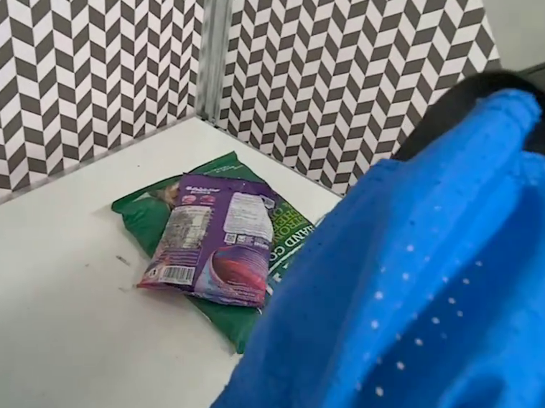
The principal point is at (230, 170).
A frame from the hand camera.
**Question:** Give the 3D coordinates of the purple pouch relative to the camera origin, in mm, with the axis convention x right, y down, z forward.
**Answer:** (-58, 50, 505)

